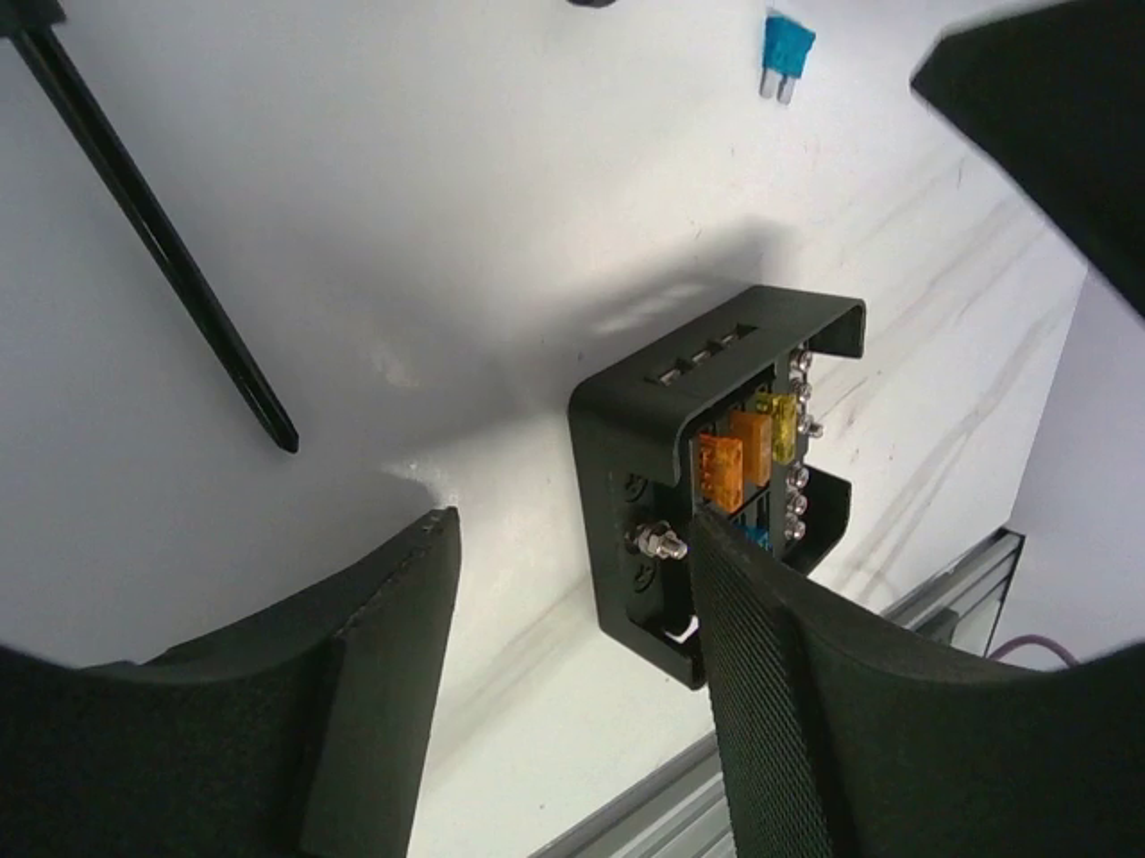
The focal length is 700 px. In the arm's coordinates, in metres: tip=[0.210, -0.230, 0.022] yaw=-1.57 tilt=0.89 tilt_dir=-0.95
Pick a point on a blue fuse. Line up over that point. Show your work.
Blue fuse: at (789, 40)
Spot straight below the gripper: (492, 489)
Error right in the picture ≈ 0.102 m
Error up in the picture ≈ 0.098 m
Picture right, in the arm's axes = (cos(yaw), sin(yaw)) = (cos(-1.57), sin(-1.57)) = (0.001, -1.000)
Picture up, in the arm's axes = (-sin(yaw), cos(yaw)) = (1.000, 0.001)
Move = error right * picture right + error up * picture up = 0.102 * (0.001, -1.000) + 0.098 * (1.000, 0.001) = (0.098, -0.102) m
Target = tip + move = (0.210, -0.230) + (0.098, -0.102) = (0.308, -0.332) m
Distance to move = sqrt(0.098^2 + (-0.102)^2) = 0.141 m
Already lined up (within 0.02 m)? 0.141 >= 0.02, so no
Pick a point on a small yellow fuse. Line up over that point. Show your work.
Small yellow fuse: at (780, 406)
Spot straight below the gripper: (492, 489)
Error right in the picture ≈ 0.071 m
Error up in the picture ≈ 0.009 m
Picture right, in the arm's axes = (cos(yaw), sin(yaw)) = (cos(-1.57), sin(-1.57)) = (0.001, -1.000)
Picture up, in the arm's axes = (-sin(yaw), cos(yaw)) = (1.000, 0.001)
Move = error right * picture right + error up * picture up = 0.071 * (0.001, -1.000) + 0.009 * (1.000, 0.001) = (0.009, -0.071) m
Target = tip + move = (0.210, -0.230) + (0.009, -0.071) = (0.219, -0.301) m
Distance to move = sqrt(0.009^2 + (-0.071)^2) = 0.072 m
Already lined up (within 0.02 m)? 0.072 >= 0.02, so no
